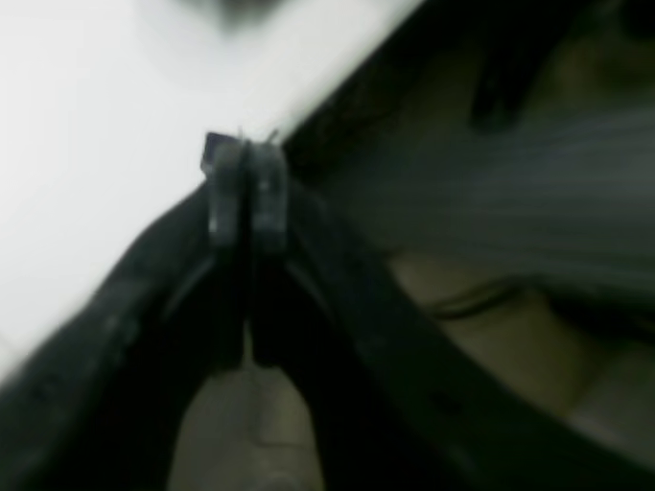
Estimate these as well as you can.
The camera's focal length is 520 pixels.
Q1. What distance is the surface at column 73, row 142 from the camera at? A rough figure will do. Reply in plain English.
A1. 0.14 m or so.

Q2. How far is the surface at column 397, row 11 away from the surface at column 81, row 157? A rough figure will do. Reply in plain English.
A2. My estimate is 0.12 m.

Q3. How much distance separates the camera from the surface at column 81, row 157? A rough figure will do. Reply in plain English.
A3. About 0.14 m.

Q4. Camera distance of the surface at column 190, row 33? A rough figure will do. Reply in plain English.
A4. It's about 0.16 m away.

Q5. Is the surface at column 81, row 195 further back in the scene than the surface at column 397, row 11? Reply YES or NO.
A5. NO

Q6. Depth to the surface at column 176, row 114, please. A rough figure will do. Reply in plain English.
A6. Approximately 0.16 m.

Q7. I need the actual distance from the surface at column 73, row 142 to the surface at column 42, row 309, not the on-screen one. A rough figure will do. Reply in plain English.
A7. I'd say 0.05 m.

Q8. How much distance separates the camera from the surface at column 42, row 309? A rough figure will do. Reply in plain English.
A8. Somewhere near 0.14 m.

